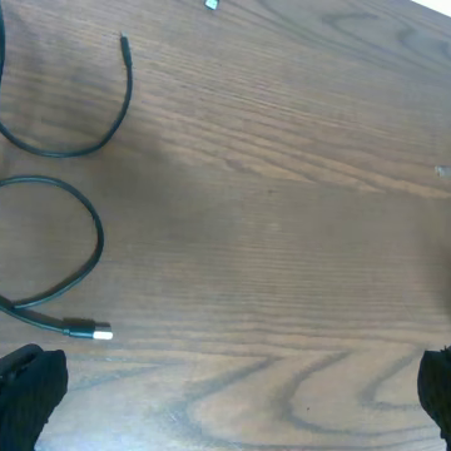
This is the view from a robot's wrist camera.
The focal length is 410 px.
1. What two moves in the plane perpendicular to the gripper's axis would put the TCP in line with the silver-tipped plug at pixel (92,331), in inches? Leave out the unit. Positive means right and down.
[-4.5, 5.3]
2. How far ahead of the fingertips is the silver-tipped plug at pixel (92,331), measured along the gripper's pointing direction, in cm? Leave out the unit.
17.0
